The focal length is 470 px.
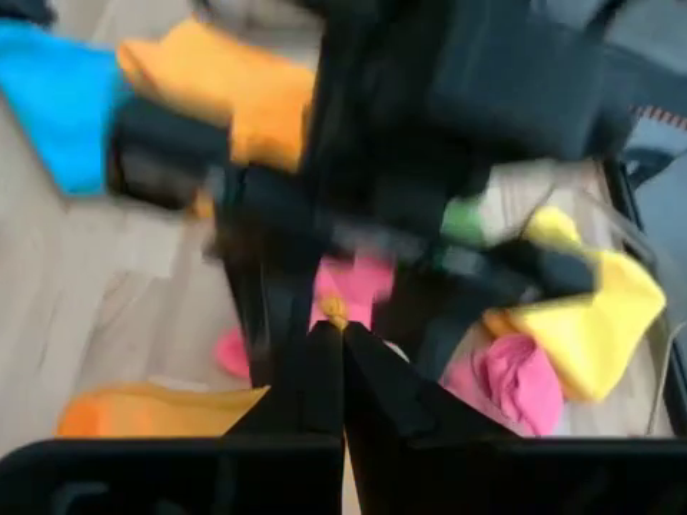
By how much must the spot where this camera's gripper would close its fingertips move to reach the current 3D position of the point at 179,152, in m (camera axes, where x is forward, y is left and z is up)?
(0.016, 0.046, 0.049)

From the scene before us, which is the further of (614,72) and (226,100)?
(226,100)

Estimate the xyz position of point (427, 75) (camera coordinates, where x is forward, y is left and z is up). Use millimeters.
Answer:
(123, -21, 48)

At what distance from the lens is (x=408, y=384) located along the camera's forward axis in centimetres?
7.5

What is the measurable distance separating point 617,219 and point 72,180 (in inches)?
24.74

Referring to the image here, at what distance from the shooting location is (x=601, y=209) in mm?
624

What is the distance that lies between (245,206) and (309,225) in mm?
22

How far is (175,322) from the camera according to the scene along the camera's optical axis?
0.36 meters

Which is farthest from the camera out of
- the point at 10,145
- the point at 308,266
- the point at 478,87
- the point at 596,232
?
the point at 596,232

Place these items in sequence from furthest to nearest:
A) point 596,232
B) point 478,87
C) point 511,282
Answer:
point 596,232, point 511,282, point 478,87

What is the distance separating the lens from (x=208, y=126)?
13.0 cm

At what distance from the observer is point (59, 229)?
13.87 inches

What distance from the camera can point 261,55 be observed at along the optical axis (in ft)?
1.61

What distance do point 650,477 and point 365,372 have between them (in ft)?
0.15

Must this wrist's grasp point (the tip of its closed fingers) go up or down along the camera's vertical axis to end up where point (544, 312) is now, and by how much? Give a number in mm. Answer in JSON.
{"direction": "down", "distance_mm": 31}

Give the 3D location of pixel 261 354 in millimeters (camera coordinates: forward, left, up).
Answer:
(157, 29, -33)

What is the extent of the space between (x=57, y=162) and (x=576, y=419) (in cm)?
52.8

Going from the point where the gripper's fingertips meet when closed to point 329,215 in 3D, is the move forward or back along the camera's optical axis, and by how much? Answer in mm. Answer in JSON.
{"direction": "forward", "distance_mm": 50}

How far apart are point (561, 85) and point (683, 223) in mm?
2542

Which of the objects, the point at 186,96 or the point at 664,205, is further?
the point at 664,205

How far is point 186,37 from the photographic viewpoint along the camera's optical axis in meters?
0.44

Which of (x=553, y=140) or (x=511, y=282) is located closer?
(x=553, y=140)

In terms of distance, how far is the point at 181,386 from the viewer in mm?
339

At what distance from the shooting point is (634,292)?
45.6 centimetres

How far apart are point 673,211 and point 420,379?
2.61 metres

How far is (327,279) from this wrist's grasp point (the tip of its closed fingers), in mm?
291

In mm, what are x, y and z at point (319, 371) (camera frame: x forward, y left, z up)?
(77, 4, -19)
